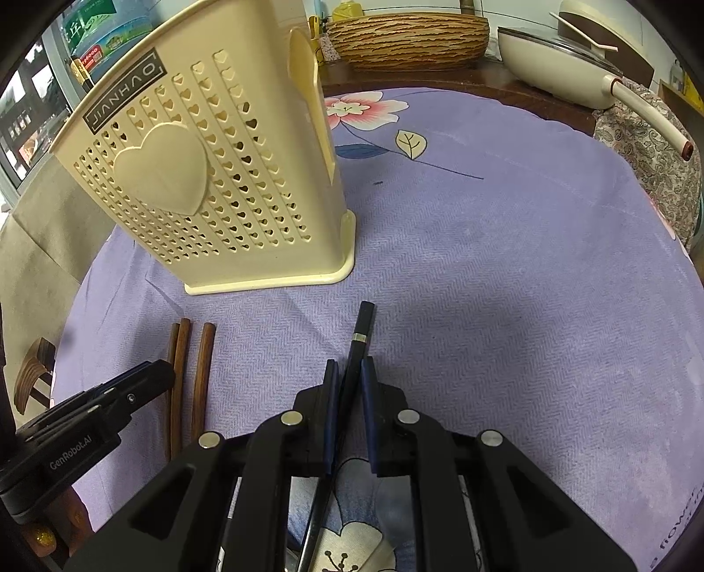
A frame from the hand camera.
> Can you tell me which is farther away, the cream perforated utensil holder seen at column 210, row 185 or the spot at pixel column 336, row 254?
spot at pixel column 336, row 254
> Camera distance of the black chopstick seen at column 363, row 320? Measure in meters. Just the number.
0.138
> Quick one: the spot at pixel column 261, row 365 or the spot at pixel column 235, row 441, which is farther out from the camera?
spot at pixel column 261, row 365
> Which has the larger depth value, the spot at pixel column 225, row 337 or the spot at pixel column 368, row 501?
spot at pixel column 225, row 337
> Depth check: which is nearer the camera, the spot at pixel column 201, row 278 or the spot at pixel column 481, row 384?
spot at pixel column 481, row 384
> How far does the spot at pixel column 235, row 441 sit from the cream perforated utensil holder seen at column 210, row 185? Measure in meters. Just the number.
0.098
